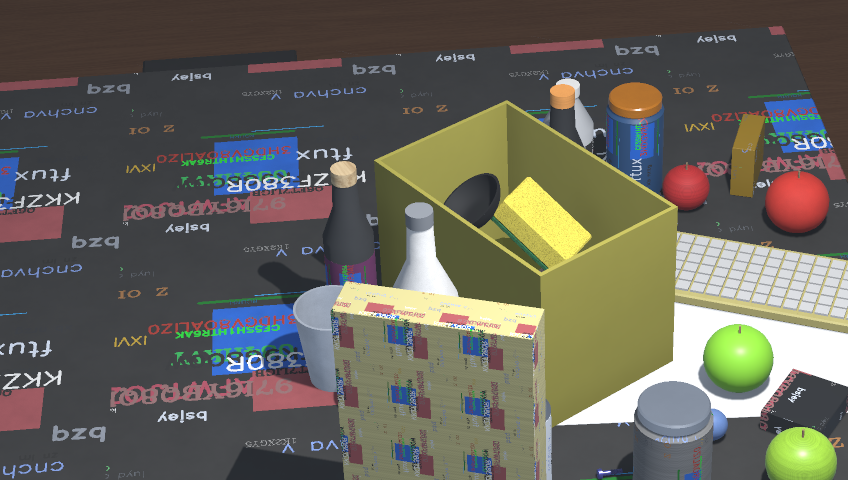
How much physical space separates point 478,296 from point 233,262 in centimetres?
42.5

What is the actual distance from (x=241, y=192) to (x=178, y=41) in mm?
1616

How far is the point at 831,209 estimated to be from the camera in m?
2.791

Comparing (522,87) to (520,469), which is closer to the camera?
(520,469)

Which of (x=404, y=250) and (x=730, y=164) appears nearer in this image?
(x=404, y=250)

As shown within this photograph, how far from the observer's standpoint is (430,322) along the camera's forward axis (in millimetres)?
2162

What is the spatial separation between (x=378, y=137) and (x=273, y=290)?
1.197 ft

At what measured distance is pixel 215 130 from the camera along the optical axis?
3005mm

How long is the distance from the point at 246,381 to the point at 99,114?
25.73 inches

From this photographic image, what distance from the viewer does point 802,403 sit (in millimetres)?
2436

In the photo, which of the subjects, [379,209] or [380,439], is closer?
[380,439]

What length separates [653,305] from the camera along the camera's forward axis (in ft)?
8.130

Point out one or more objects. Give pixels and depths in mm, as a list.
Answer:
- box (747, 155): 2784 mm

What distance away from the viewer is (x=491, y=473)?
2252mm

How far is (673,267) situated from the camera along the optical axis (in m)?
2.469

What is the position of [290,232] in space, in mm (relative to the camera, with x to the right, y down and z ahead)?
(-172, -10, 2798)

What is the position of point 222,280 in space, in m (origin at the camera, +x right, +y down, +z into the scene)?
(-0.252, 0.051, 2.719)

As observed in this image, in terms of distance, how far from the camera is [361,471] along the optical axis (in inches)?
90.65
